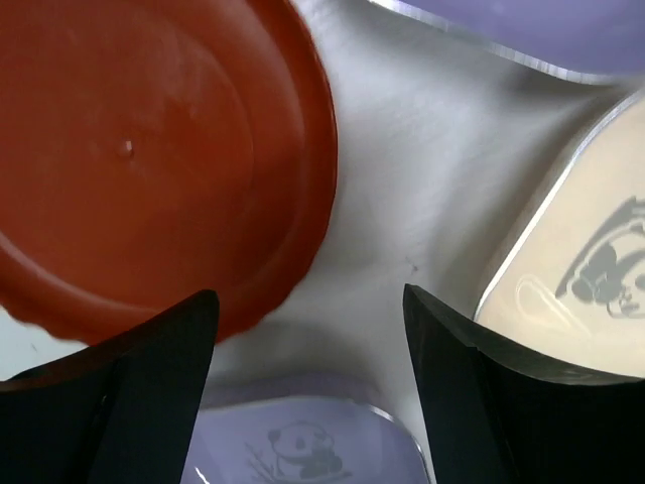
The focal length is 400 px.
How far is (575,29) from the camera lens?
13.4cm

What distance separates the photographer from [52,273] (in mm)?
177

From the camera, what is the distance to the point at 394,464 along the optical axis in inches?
8.52

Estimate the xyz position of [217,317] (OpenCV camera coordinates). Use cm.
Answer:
(-4.0, 2.7, 14.9)

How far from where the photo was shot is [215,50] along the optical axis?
141mm

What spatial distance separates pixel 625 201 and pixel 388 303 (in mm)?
103

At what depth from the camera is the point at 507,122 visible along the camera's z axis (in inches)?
5.80

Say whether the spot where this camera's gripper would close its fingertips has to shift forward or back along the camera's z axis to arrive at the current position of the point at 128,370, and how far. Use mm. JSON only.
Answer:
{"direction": "back", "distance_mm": 67}

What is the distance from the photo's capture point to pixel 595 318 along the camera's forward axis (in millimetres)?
176

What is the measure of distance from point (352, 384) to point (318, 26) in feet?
0.50

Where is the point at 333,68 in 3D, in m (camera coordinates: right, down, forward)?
(0.003, -0.063, 0.142)

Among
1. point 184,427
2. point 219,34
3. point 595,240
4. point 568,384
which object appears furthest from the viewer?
point 595,240

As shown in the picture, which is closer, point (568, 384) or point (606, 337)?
point (568, 384)

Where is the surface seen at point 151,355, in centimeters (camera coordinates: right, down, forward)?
(-4.1, 2.6, 9.3)

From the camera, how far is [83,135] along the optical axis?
15.5 centimetres

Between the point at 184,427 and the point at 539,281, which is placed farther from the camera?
the point at 539,281

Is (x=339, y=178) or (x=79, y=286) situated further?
(x=79, y=286)

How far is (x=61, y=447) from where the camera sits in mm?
62

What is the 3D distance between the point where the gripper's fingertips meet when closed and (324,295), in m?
0.03

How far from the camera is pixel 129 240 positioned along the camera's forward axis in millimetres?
171

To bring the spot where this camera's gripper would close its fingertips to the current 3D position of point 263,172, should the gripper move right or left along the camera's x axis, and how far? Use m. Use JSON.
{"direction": "left", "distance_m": 0.019}

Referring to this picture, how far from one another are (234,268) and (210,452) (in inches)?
4.49

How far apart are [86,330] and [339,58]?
0.526 feet

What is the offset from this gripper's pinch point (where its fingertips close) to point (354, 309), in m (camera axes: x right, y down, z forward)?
(0.019, 0.010, 0.033)

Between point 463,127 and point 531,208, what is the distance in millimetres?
43

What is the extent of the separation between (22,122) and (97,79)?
0.120 ft

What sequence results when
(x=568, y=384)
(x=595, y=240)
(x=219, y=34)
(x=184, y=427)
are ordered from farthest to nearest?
(x=595, y=240)
(x=219, y=34)
(x=184, y=427)
(x=568, y=384)
